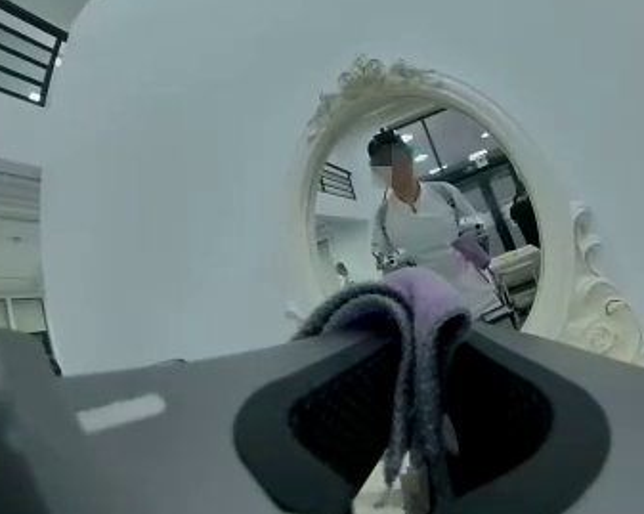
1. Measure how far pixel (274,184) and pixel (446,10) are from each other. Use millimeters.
553
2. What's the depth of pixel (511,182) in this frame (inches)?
17
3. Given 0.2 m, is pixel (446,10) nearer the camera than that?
No.
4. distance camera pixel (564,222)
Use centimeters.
37
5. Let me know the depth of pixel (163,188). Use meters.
0.87
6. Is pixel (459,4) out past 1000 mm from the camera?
No.
